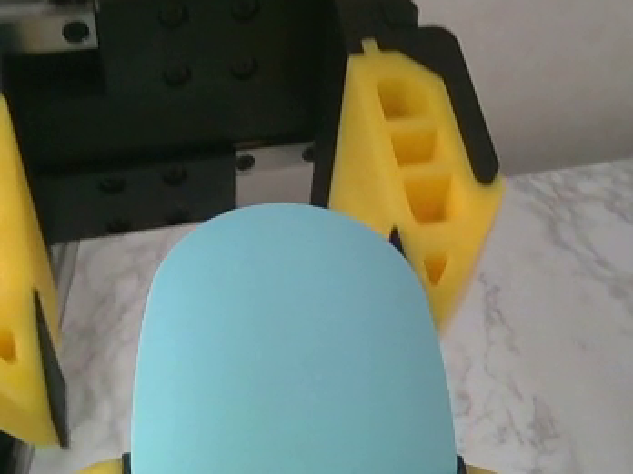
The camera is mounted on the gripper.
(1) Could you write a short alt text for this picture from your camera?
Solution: A smooth, rounded light blue object in front of yellow and black gripper parts, with a marbled surface behind.
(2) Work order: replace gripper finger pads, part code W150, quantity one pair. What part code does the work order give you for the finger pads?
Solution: Part code W150
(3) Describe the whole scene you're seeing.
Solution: A smooth shape with a rounded top fills the lower middle of the view. Behind it are dark mechanical parts and angular finger pieces, one of which has a row of cut-out holes. The background is a pale surface with grey veining and a plain light wall.
(4) How much farther into the scene does the spot at pixel (593, 353) lie than the point at (293, 422)? Use a full sentence.
Solution: From the viewpoint, the spot at pixel (593, 353) is farther than the point at (293, 422) by approximately 46.7 cm.
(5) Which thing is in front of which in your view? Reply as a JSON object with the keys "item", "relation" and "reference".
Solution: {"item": "rounded object", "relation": "in front of", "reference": "marbled surface"}
